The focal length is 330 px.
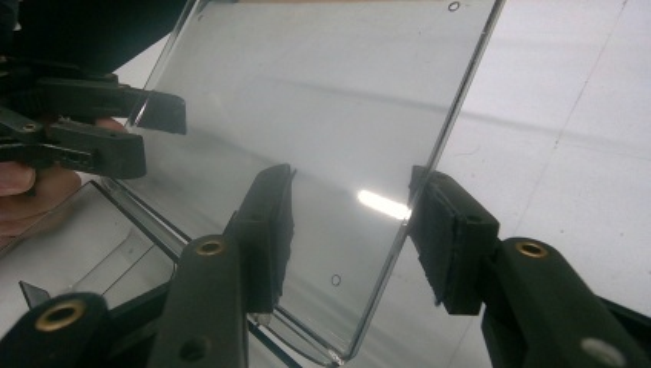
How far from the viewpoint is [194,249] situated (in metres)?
0.069

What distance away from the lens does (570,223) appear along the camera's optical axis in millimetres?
137

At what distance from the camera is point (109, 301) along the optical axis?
179 mm

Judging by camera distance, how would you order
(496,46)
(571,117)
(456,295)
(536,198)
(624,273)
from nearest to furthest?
(456,295) < (624,273) < (536,198) < (571,117) < (496,46)

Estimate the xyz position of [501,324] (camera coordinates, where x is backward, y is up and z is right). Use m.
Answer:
(-0.065, -0.028, 0.034)

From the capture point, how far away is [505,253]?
0.067 metres

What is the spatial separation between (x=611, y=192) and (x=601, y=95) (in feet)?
0.222

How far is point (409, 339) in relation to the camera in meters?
0.125

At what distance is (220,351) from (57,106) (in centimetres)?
22.8

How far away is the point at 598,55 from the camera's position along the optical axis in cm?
19.9

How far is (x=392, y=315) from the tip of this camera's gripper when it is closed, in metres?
0.052

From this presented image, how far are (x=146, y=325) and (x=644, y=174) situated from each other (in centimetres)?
19.1

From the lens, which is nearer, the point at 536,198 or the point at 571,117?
the point at 536,198

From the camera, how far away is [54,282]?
0.195 m

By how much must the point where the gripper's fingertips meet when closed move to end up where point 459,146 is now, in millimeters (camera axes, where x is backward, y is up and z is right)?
(-69, 27, 65)

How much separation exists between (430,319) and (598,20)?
0.766 feet

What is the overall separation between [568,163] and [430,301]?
0.312ft

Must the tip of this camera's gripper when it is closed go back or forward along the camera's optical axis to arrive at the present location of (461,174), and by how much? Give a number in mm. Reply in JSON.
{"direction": "forward", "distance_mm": 57}

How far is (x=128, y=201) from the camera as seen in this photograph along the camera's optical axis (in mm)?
164

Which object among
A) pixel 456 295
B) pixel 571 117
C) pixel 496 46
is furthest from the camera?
pixel 496 46

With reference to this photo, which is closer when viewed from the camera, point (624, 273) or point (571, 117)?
point (624, 273)

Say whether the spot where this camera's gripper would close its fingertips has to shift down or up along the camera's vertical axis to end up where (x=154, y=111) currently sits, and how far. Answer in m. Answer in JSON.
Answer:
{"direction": "up", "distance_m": 0.052}

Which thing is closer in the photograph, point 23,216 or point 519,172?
point 519,172

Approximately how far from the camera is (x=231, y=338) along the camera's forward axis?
0.048 m

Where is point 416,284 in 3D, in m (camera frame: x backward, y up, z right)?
(-0.138, -0.042, 0.038)

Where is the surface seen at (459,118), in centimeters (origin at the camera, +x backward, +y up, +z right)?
(-19.6, 3.8, 7.9)
